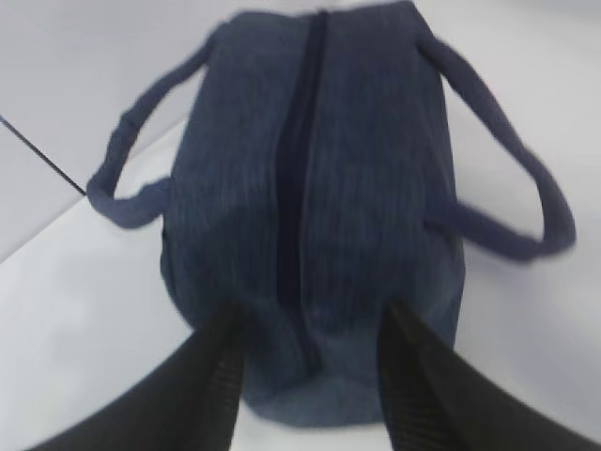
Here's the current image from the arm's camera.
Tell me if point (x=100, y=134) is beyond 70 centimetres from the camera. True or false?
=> False
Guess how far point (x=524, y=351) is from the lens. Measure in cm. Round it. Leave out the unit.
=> 31
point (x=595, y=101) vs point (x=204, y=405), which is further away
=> point (x=595, y=101)
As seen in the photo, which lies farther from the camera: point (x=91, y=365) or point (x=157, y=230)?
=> point (x=157, y=230)
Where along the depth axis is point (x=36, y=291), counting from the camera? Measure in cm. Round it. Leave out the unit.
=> 41
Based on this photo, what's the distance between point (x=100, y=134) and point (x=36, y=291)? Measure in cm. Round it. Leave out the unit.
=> 15
